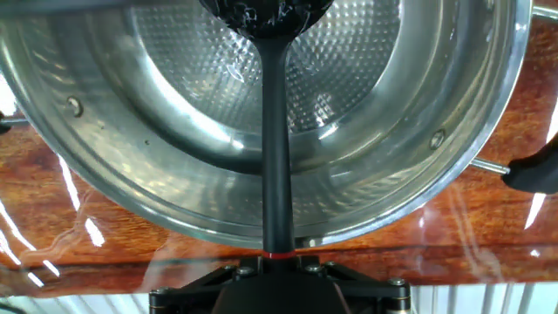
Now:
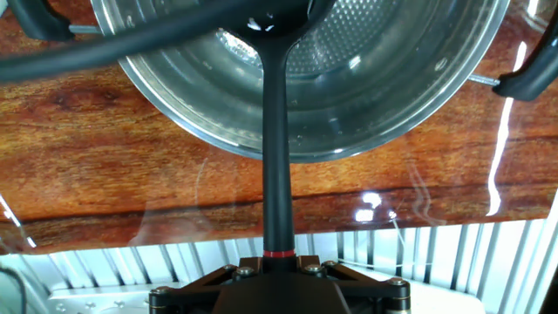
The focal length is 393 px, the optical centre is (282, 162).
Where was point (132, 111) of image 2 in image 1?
hidden
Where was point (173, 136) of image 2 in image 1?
hidden
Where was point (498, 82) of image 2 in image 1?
[508, 170]
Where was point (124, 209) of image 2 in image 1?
[118, 260]
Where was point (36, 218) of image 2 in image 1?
[34, 266]
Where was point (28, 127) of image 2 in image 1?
[14, 185]
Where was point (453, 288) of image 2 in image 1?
out of view
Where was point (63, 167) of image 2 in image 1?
[54, 221]
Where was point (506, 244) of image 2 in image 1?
[541, 304]
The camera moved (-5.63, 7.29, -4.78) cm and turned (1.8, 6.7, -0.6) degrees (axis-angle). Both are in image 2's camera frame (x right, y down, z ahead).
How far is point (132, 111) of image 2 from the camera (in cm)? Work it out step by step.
In image 1: hidden, so can't triangulate
Depth ≈ 42.2 cm
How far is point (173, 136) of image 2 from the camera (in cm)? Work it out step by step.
In image 1: hidden, so can't triangulate
Depth ≈ 43.9 cm
